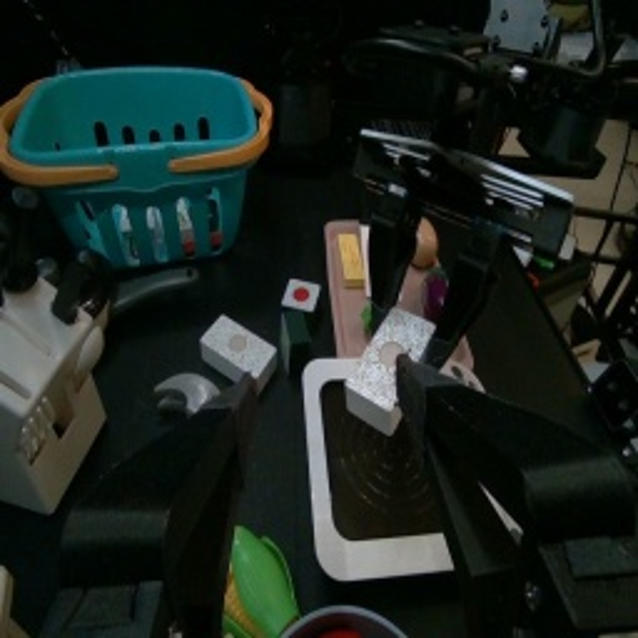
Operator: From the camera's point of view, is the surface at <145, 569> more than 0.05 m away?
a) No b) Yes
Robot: b
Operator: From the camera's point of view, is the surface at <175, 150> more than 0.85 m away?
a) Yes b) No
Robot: b
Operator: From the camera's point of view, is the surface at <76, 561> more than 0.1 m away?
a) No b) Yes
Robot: a
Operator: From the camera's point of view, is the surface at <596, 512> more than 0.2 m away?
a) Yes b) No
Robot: b
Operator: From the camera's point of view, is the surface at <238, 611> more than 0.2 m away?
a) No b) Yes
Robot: b
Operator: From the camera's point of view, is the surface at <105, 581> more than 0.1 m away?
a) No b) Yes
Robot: a
